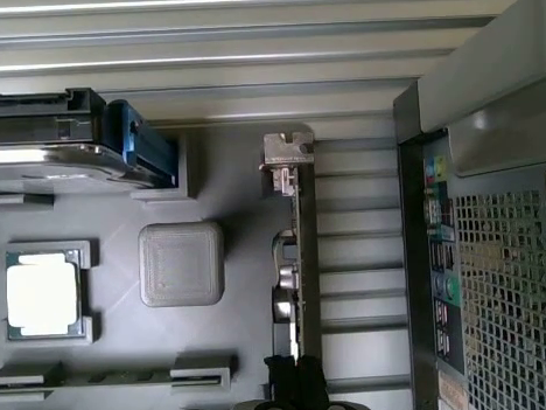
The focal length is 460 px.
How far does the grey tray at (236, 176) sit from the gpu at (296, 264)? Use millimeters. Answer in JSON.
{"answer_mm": 96}
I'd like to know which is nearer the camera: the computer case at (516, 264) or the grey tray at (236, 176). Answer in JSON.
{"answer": "computer case"}
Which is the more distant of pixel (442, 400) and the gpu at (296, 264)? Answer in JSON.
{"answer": "pixel (442, 400)"}
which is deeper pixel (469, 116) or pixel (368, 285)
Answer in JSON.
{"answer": "pixel (368, 285)"}
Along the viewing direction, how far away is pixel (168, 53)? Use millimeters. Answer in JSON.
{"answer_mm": 306}
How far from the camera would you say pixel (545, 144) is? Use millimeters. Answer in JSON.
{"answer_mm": 167}
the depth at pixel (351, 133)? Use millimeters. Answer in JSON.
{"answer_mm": 309}
